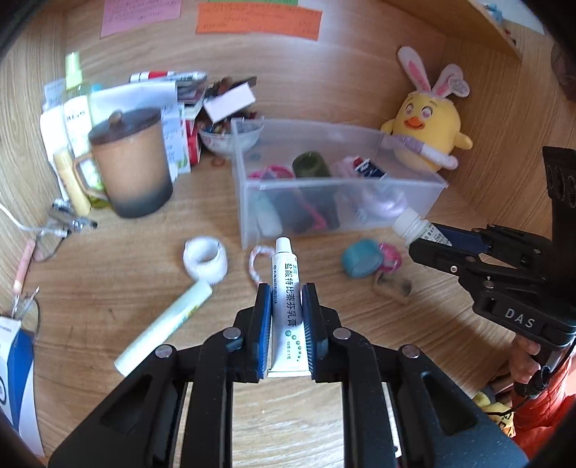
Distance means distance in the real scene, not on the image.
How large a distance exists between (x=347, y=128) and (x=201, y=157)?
238 mm

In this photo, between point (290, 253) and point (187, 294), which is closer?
point (290, 253)

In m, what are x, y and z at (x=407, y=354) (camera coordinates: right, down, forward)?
(0.042, 0.042, 0.062)

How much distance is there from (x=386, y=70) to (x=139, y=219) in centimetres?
51.5

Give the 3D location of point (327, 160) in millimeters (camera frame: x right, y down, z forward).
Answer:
(64, -120, 349)

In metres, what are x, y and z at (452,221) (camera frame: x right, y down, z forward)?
(0.278, -0.022, 0.306)

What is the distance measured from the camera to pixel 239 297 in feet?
0.598

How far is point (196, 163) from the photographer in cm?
30.4

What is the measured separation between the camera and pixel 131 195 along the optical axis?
0.658 feet

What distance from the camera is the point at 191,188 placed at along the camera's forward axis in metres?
0.278

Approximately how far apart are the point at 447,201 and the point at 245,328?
42.9 centimetres

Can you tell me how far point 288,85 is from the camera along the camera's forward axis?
343 mm

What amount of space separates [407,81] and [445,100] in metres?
0.110

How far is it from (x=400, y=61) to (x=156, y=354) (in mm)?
560

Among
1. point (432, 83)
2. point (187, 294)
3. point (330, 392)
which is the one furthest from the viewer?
point (432, 83)

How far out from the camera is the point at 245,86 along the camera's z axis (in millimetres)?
273

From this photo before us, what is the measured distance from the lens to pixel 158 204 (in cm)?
23.5

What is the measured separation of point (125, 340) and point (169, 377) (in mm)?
132

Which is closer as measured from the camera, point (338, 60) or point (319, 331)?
point (319, 331)

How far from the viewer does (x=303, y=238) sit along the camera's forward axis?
0.238 metres

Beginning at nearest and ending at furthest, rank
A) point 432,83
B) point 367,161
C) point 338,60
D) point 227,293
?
point 227,293 < point 367,161 < point 338,60 < point 432,83

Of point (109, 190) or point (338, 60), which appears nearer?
point (109, 190)

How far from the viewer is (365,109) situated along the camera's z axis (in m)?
0.411
